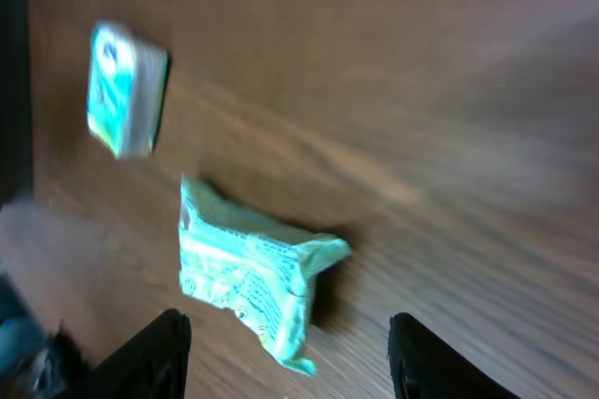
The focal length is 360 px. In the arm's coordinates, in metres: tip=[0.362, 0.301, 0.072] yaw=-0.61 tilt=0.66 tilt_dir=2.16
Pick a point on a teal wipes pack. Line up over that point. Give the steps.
Teal wipes pack: pixel (252, 259)
Spot straight below the gripper: (406, 246)
Gap right in the picture ~ -0.065 m
Gap up in the picture ~ -0.013 m
Picture right, in the arm's axes = (cos(yaw), sin(yaw)) = (cos(-0.61), sin(-0.61)) = (0.820, -0.573)
Picture up, in the arm's axes = (-sin(yaw), cos(yaw)) = (0.573, 0.820)
Move = gap right * picture right + gap up * picture up = -0.065 * (0.820, -0.573) + (-0.013) * (0.573, 0.820) = (-0.061, 0.027) m
Goal = tip + move = (0.362, 0.301) + (-0.061, 0.027) = (0.301, 0.328) m
Distance to move = sqrt((-0.061)**2 + 0.027**2) = 0.067 m
Already lined up (within 0.02 m)? 0.067 >= 0.02, so no
